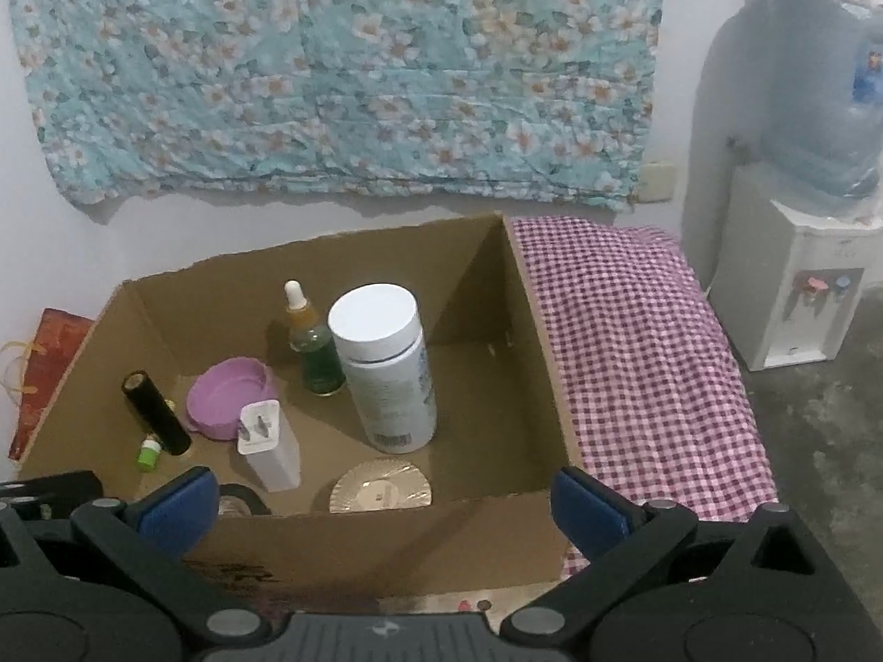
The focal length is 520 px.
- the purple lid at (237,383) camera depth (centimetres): 41
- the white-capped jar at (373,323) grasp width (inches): 2
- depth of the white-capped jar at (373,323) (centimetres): 29
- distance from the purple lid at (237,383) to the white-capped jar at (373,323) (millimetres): 170
